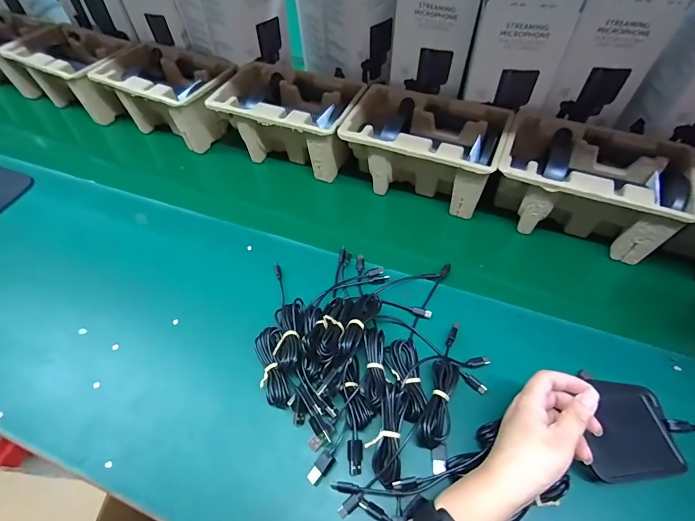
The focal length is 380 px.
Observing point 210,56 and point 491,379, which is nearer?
point 491,379

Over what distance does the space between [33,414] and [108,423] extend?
0.088 m

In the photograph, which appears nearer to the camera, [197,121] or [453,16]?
[453,16]

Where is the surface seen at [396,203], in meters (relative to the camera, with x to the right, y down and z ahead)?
(0.081, -0.095, 0.624)

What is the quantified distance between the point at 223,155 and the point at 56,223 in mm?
285

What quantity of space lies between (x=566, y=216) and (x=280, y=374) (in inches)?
17.72

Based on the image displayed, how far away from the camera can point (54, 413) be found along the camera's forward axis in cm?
41.7

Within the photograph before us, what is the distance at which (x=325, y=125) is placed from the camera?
57.2cm

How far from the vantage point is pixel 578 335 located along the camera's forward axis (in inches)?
17.60

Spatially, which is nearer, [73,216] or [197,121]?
[73,216]

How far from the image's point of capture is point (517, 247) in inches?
22.99

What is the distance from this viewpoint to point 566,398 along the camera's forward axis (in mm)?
353

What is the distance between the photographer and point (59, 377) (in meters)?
0.445

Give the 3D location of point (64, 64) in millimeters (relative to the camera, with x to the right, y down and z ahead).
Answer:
(-508, -352, 678)

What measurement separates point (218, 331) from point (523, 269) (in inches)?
18.21

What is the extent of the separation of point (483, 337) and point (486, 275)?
8.35 inches

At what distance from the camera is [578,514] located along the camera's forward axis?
34.5 centimetres

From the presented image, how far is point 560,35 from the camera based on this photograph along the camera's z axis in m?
0.487

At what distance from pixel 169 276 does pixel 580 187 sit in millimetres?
548

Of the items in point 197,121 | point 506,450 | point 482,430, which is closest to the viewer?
point 506,450

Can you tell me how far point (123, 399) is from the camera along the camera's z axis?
0.427 metres

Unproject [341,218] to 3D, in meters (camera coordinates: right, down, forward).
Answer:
(-0.011, -0.077, 0.686)

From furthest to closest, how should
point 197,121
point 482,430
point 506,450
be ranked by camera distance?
point 197,121
point 482,430
point 506,450
